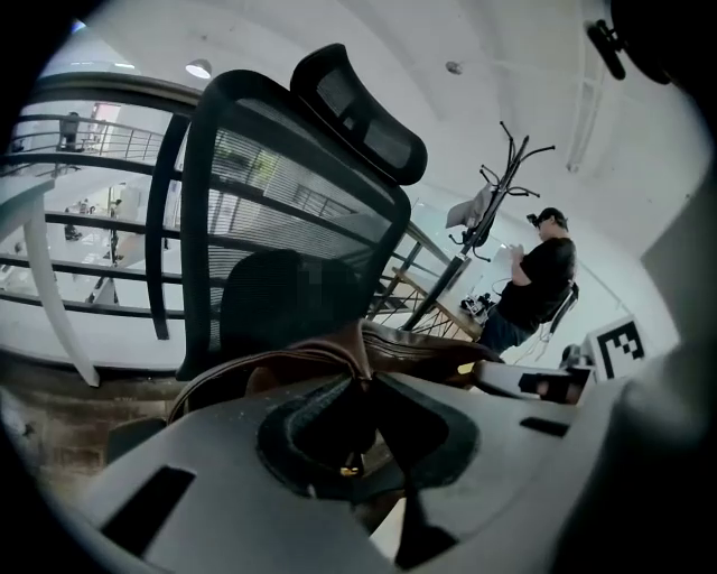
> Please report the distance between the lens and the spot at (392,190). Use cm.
39.7
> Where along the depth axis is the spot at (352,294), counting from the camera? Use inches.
17.1
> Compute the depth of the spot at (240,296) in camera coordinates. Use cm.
23.7
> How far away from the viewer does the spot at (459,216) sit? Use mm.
616
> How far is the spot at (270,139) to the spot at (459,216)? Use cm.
70.3
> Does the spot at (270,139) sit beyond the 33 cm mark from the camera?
no
